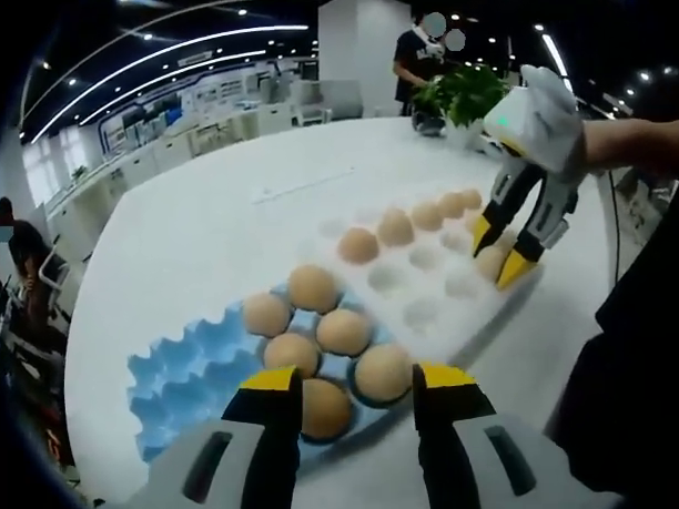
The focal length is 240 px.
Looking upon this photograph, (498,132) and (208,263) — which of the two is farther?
(208,263)

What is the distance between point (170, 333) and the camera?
0.209m

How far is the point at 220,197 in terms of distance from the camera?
0.452 meters

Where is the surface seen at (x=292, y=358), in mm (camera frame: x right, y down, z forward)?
(-31, 68, 141)

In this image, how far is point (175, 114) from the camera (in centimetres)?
223.7

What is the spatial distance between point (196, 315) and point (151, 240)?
0.262 meters

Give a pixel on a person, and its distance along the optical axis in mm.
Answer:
(418,59), 1062 mm

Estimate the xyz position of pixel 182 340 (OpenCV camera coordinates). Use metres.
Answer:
(-0.146, 0.078, 0.171)

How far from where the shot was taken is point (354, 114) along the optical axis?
7.769 ft

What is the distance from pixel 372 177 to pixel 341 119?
2.352 m

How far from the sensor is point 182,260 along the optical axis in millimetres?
304

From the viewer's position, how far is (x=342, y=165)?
1.760 ft

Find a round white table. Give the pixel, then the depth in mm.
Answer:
[211,207], 421 mm

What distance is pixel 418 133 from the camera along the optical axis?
2.737 feet

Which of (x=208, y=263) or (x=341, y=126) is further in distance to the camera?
(x=341, y=126)

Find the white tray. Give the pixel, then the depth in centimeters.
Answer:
(434, 308), 19.0 centimeters

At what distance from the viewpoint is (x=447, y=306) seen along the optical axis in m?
0.190

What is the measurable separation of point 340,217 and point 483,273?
0.188 meters

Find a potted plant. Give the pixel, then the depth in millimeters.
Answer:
(460,95), 544 millimeters

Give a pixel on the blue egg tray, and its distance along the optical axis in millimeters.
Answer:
[179, 368], 153 millimeters

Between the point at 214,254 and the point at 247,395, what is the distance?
0.285 meters

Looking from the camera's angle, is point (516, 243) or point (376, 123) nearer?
point (516, 243)
